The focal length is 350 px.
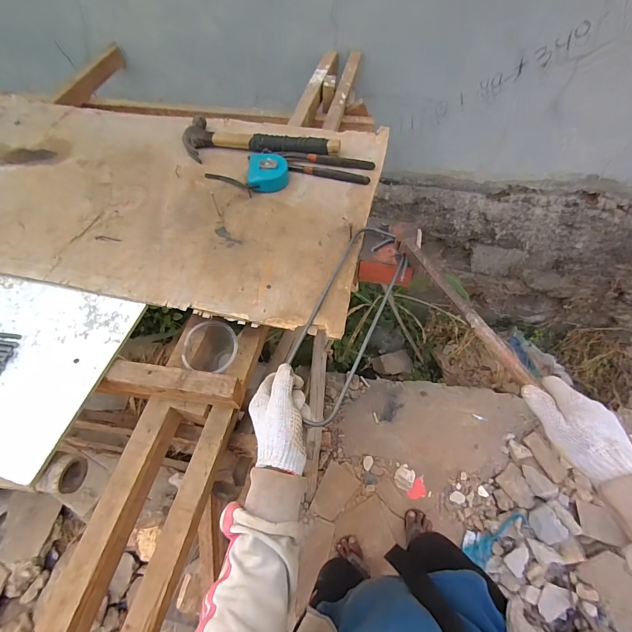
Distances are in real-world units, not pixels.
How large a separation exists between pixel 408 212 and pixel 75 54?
1466mm

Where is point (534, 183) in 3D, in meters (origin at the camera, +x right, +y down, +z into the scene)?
(0.919, -0.558, 1.451)

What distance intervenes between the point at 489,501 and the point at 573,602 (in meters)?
0.33

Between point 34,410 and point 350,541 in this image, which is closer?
point 34,410

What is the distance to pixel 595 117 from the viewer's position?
1206 millimetres

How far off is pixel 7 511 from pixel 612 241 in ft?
8.68

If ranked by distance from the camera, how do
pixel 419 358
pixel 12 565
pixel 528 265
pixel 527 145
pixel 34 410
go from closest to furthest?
pixel 34 410, pixel 12 565, pixel 527 145, pixel 528 265, pixel 419 358

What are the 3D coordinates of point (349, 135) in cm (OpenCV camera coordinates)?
(7.3, -39.9, 76.0)

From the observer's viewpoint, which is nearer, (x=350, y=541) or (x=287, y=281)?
(x=287, y=281)

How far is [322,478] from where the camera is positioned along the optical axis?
4.378ft

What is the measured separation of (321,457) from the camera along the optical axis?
135.5 centimetres

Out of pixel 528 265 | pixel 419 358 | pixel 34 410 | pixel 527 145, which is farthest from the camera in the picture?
pixel 419 358

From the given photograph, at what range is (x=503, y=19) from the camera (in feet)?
3.36

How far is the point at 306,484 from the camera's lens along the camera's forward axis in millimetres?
1307

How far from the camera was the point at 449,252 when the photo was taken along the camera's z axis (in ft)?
5.71

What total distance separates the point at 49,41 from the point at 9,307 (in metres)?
1.37

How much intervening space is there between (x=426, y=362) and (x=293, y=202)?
1.56 meters

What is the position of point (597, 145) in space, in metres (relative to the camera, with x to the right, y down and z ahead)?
(1.047, -0.636, 1.285)

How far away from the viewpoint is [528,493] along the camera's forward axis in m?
1.25

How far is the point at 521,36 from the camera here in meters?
1.05

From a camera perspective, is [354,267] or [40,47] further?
[40,47]

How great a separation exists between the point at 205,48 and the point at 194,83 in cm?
12.6

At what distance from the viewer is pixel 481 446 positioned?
1370 mm
